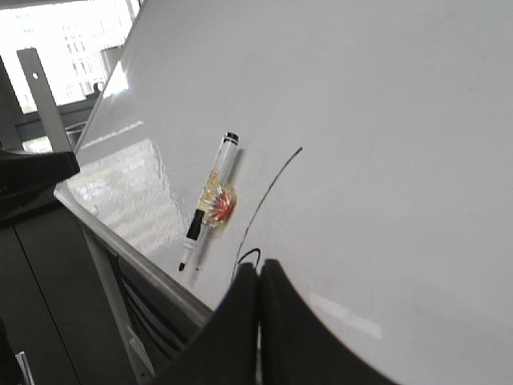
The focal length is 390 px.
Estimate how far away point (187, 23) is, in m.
0.647
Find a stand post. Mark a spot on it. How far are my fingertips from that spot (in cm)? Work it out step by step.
Where the fingertips would meet: at (261, 290), depth ≈ 11.7 cm
Stand post: at (48, 103), depth ≈ 74.6 cm
Ahead = object depth − fingertip depth = 74.6 − 11.7 = 62.9 cm
Right of the fingertips ≈ -39.9 cm
Down from the fingertips ≈ -18.3 cm
Distance = √(ahead² + right² + down²) = √(62.9² + (-39.9)² + (-18.3)²) = 76.7 cm
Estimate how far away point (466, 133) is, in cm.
24.3
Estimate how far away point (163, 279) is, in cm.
43.3
